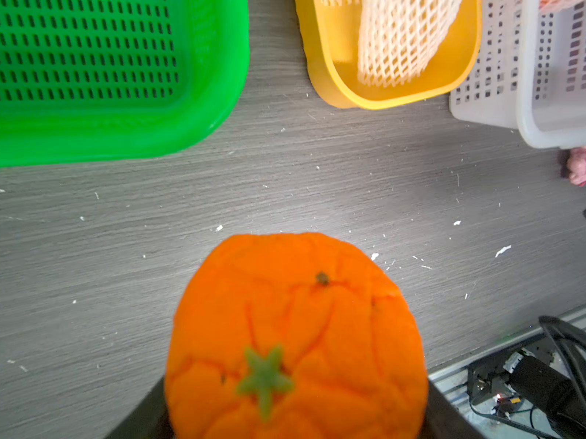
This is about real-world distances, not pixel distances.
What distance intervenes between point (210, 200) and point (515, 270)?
0.477 m

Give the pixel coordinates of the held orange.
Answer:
[296,335]

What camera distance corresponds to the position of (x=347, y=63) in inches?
9.89

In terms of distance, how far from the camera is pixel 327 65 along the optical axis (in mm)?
182

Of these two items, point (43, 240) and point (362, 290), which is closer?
point (362, 290)

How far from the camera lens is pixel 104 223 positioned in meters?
0.212

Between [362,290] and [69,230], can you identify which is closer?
[362,290]

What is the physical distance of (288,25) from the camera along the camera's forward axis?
22.9 cm

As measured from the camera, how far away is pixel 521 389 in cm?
40.7

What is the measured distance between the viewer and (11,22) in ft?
0.559

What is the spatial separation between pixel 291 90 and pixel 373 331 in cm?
23.3

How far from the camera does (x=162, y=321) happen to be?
0.244 meters

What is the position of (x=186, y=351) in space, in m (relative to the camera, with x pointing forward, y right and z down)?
(0.059, -0.025, 0.029)

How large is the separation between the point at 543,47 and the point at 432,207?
258mm

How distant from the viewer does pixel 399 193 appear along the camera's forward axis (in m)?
0.305

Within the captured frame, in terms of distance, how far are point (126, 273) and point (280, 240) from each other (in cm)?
21.6

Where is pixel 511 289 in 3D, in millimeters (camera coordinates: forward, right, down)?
(409, 355, 106)
